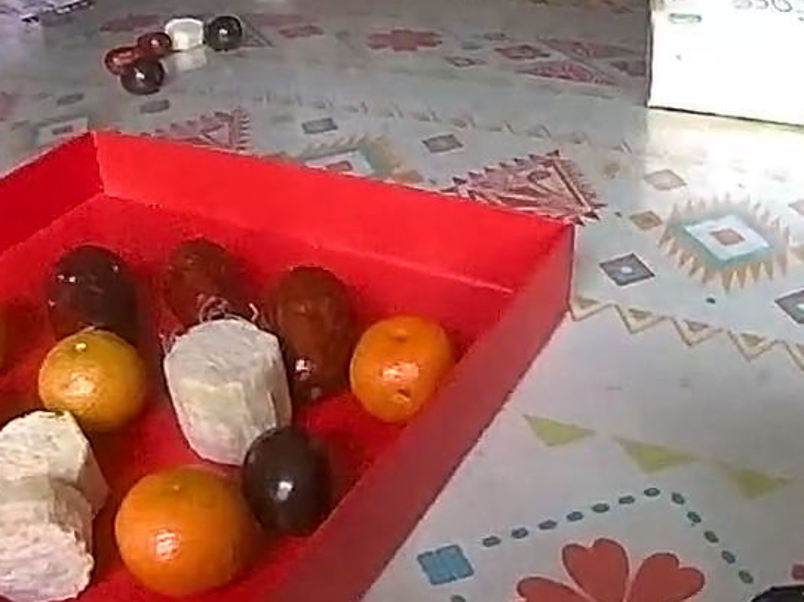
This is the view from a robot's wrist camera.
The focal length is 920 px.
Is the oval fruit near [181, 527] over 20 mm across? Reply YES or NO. YES
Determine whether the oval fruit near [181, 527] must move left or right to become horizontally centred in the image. right
